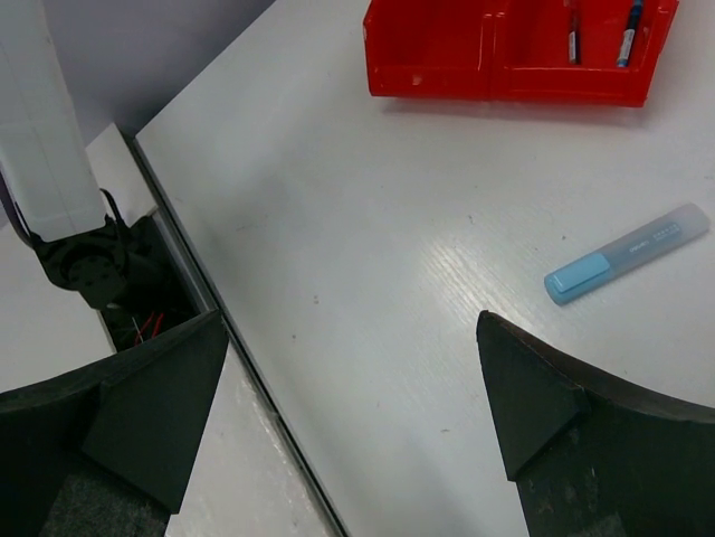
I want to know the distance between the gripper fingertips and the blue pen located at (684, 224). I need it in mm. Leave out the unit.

292

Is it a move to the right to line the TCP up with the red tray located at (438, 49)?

Yep

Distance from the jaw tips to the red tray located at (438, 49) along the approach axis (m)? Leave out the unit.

0.379

